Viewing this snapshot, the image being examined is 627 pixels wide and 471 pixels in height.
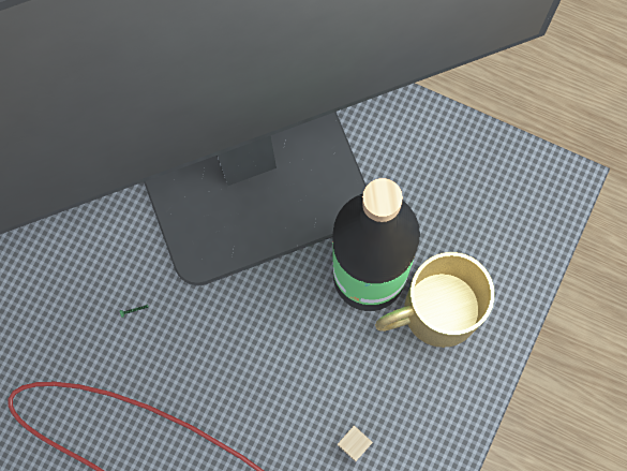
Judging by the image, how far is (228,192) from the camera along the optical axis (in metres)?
1.091

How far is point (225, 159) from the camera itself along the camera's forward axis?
101.1cm

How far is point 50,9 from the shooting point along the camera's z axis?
616 mm

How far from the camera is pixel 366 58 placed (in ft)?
2.860

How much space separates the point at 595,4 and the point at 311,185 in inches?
45.99

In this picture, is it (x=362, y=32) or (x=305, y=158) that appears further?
(x=305, y=158)

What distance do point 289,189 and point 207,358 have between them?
0.648 ft

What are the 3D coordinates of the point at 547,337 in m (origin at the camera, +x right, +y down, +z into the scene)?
(0.428, 0.187, 1.880)

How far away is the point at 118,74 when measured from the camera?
2.394 ft

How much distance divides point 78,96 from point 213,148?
218 mm

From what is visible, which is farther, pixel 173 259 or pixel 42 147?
pixel 173 259

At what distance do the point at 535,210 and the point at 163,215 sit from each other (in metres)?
0.394

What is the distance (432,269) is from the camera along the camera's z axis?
3.407 ft

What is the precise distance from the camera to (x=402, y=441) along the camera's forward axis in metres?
1.036

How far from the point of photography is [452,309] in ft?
3.487

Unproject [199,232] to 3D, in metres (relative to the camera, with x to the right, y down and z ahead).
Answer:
(-0.119, -0.003, 1.081)

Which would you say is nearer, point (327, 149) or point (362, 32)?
point (362, 32)
